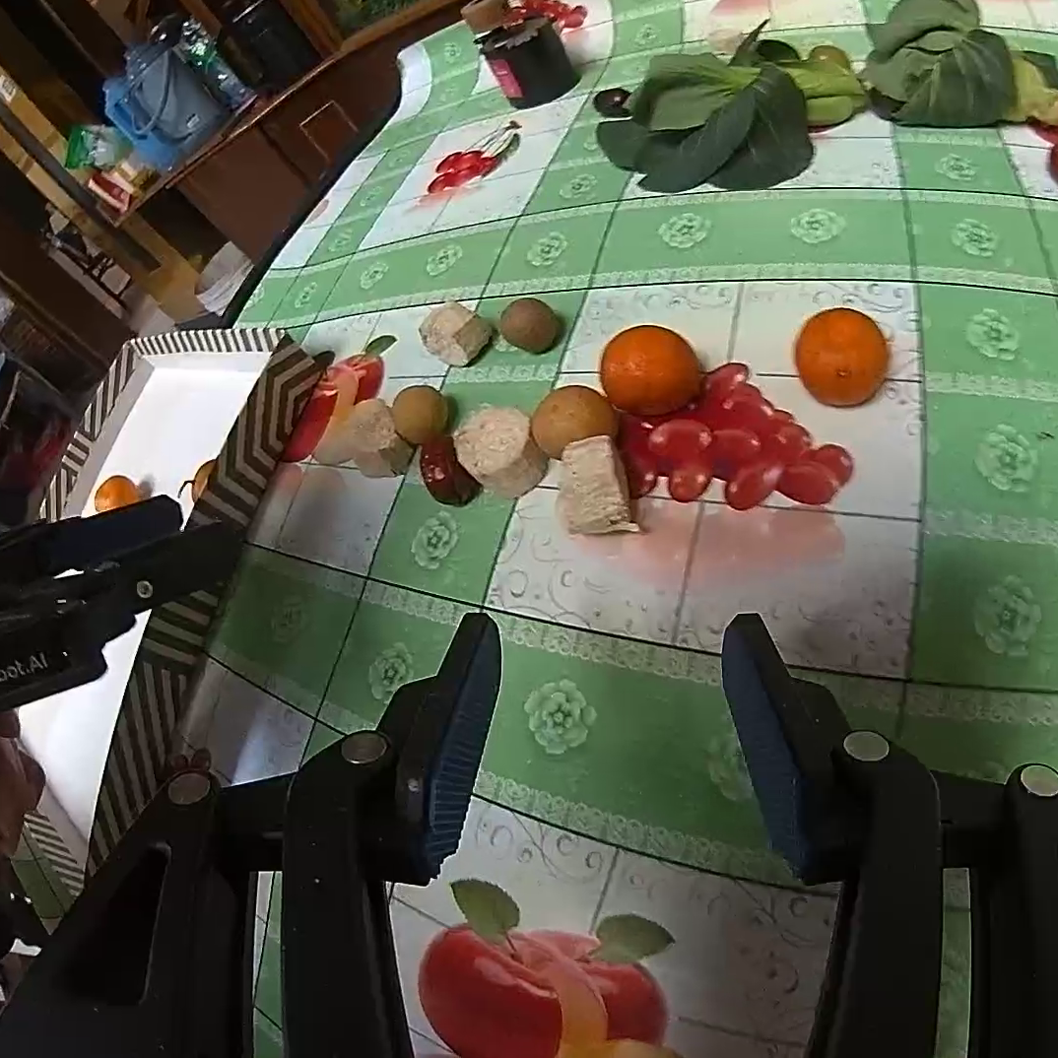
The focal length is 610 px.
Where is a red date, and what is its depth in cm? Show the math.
Position in the image: (447, 471)
Edges: (427, 444), (464, 505)
Apparent span = sqrt((464 - 427)^2 + (505 - 444)^2) = 71 px
Actual span: about 2.7 cm
Depth = focal length * actual span / apparent span = 610 * 2.7 / 71 = 23.2 cm
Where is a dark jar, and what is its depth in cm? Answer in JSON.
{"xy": [524, 58], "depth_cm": 34.5}
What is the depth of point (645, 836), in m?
0.15
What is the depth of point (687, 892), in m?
0.13
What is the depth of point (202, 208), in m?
1.29
